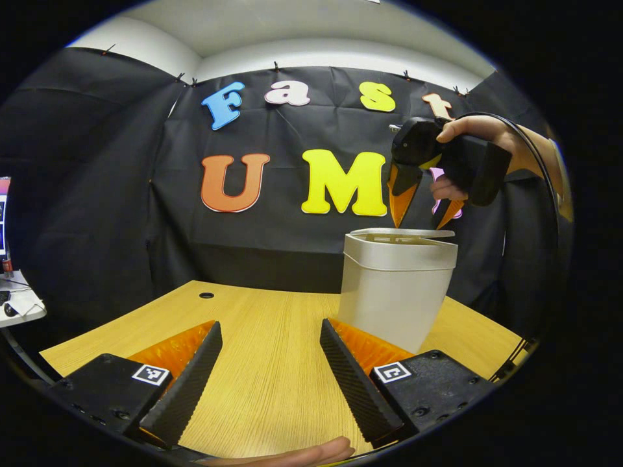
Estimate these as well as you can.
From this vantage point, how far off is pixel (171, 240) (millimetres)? 710 millimetres
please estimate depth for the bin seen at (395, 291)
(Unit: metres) 0.283 metres
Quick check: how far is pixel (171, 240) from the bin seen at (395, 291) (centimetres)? 82.0 centimetres
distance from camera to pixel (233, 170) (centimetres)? 74.4 centimetres
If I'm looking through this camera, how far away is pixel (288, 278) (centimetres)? 73.7 centimetres
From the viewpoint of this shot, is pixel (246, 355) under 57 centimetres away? Yes
